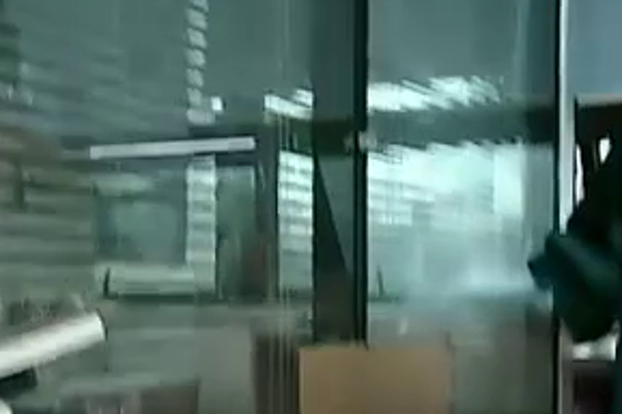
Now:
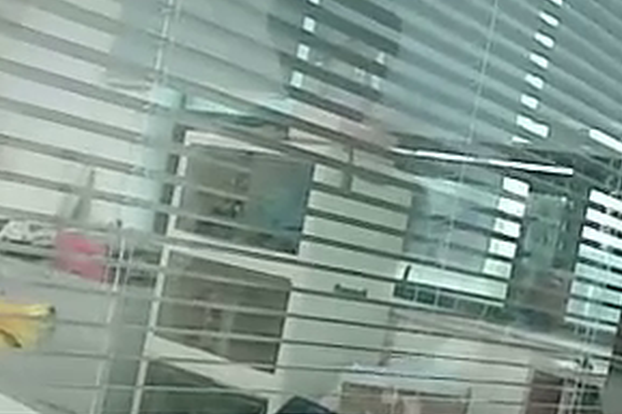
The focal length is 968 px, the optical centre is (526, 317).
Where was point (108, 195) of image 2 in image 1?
out of view
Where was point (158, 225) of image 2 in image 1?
out of view
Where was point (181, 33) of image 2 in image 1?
out of view
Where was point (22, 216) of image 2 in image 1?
out of view
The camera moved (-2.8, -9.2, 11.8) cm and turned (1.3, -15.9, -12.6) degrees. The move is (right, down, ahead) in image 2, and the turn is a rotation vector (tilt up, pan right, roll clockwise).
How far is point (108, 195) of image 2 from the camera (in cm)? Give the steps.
Same point in image 1: out of view, so can't triangulate
Depth ≈ 74.9 cm
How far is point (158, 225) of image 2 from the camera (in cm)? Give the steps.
Same point in image 1: out of view, so can't triangulate
Depth ≈ 79.0 cm
